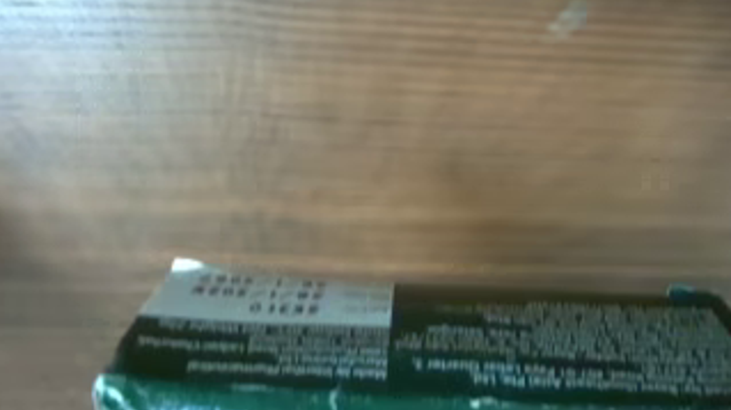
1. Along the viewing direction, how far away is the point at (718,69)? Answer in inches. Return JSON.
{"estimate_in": 5.3}
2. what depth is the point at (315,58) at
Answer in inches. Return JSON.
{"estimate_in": 5.5}
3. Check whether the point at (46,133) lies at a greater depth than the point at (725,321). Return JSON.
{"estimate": true}
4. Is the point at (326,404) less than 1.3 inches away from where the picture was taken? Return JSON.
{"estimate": false}
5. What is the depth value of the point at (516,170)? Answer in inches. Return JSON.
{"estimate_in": 5.6}
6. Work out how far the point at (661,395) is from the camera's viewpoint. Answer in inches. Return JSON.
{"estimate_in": 2.5}
